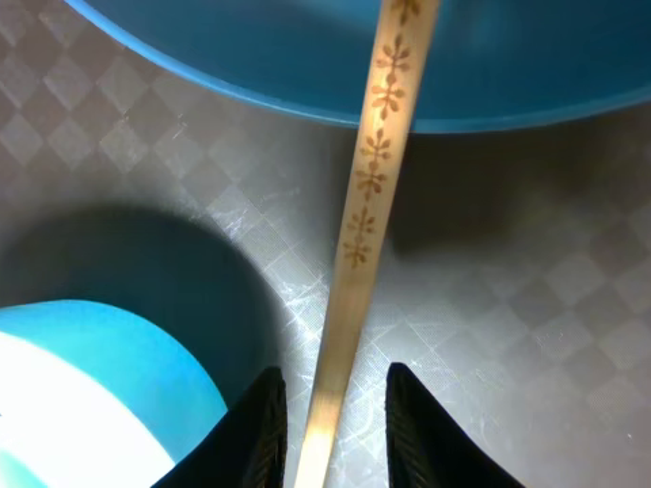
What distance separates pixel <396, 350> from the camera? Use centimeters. 13.2 centimeters
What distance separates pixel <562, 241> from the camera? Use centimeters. 11.8 centimeters
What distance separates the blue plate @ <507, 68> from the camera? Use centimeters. 8.7 centimeters
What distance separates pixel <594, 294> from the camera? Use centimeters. 12.0 centimeters
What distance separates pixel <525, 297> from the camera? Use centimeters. 12.3 centimeters
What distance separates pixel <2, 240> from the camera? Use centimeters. 14.5 centimeters
